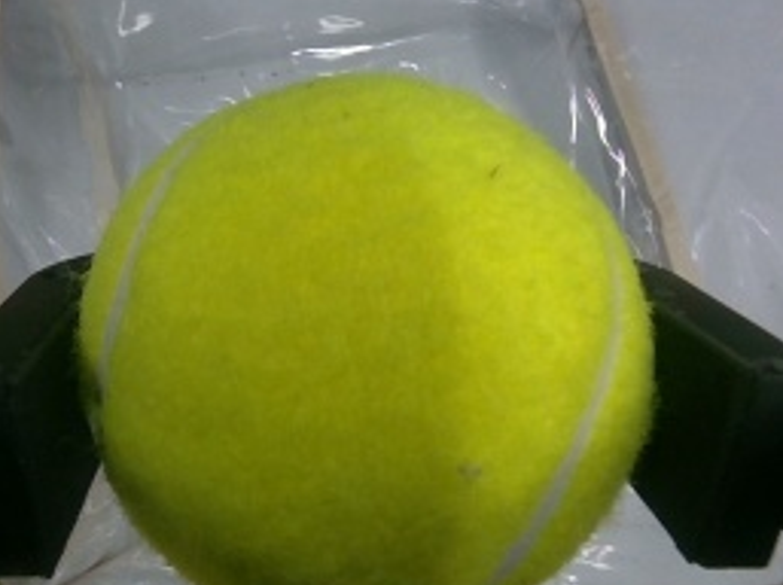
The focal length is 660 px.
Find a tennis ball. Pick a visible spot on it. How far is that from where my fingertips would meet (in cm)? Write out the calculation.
Where the fingertips would meet: at (349, 348), depth ≈ 11.2 cm
Tennis ball: at (367, 345), depth ≈ 6.8 cm
Forward = object depth - fingertip depth = 6.8 - 11.2 = -4.4 cm
Right of the fingertips ≈ -0.2 cm
Down from the fingertips ≈ -0.3 cm
Straight-line distance = √(forward² + right² + down²) = √((-4.4)² + (-0.2)² + (-0.3)²) = 4.4 cm
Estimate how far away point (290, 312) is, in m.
0.069
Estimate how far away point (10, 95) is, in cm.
29.0
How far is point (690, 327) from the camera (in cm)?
8.1
